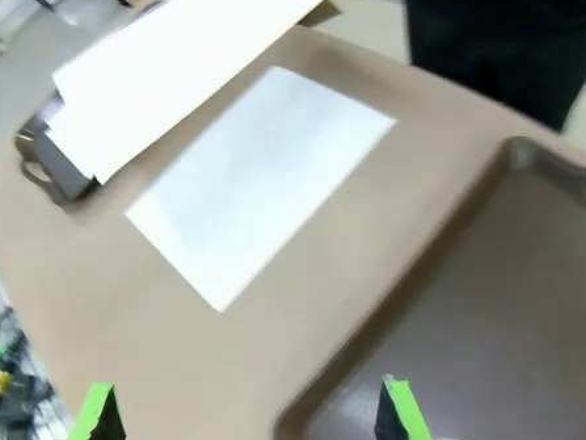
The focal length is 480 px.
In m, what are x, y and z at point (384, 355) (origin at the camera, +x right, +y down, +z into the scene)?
(0.085, 0.121, 0.417)

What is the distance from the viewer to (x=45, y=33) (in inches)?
107.37

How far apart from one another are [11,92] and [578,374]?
303.6 cm

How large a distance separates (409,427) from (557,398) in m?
0.30

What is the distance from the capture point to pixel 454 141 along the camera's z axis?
1.612 feet

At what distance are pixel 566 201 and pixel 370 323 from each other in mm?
223

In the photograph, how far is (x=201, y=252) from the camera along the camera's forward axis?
1.689ft

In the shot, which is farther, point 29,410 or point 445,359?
point 29,410

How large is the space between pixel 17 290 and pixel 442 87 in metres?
0.61

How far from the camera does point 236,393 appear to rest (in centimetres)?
44.2

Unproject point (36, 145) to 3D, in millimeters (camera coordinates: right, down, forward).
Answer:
(-395, -122, 663)

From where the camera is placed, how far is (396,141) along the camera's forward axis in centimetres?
52.1

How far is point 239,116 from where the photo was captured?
1.964ft

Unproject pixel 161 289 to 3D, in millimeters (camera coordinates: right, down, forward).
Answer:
(-146, 77, 515)

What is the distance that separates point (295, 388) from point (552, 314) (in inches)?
9.59

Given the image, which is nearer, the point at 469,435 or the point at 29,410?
the point at 469,435

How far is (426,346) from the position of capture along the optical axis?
404mm

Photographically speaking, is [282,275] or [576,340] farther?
[282,275]

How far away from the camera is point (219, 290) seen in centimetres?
48.8

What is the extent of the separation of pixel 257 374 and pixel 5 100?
278.3 cm

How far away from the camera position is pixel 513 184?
0.44 metres
